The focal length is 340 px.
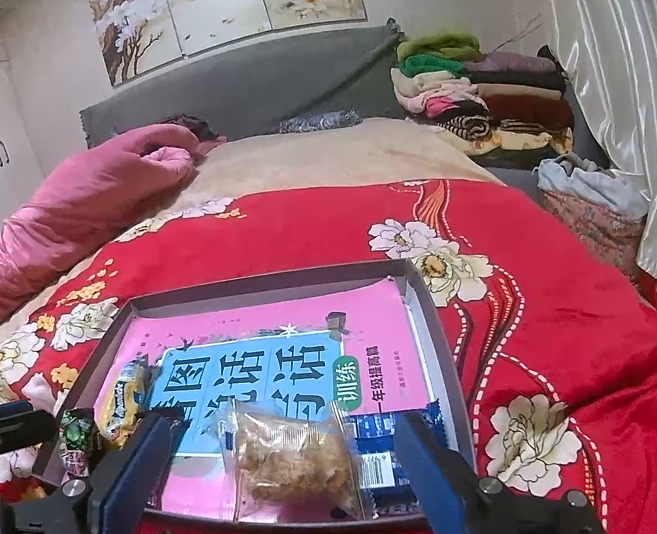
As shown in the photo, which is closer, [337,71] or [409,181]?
[409,181]

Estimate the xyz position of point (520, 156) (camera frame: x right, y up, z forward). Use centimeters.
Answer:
(90.6, 55.0, 133.5)

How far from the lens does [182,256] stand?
0.463 metres

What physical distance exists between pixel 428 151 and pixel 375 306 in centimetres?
71.1

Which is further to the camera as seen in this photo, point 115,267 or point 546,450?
point 115,267

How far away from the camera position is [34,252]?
52.8 centimetres

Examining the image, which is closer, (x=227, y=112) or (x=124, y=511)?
(x=124, y=511)

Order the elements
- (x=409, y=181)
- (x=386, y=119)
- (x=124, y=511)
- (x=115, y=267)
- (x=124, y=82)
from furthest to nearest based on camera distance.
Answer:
(x=124, y=82), (x=386, y=119), (x=409, y=181), (x=115, y=267), (x=124, y=511)

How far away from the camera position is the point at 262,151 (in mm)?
1258

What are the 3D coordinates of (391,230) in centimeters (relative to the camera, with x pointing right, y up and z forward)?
(8.4, 5.0, 43.8)

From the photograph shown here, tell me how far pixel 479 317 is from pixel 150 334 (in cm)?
31.5

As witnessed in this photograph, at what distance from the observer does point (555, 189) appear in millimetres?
1125

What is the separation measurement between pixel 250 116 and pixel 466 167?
150.6 centimetres

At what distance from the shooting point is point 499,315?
0.244 m

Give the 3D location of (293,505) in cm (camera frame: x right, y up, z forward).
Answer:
(-1.4, -11.1, 12.7)

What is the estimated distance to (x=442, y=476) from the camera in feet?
0.241

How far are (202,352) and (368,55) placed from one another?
1.976 metres

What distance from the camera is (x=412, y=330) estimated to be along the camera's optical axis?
258mm

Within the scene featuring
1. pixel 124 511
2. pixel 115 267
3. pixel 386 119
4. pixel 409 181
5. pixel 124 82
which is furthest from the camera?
pixel 124 82

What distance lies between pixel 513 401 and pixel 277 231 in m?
0.382

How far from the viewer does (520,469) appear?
0.158m

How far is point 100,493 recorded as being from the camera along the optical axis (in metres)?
0.053

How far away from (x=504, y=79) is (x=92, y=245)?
1.833 meters
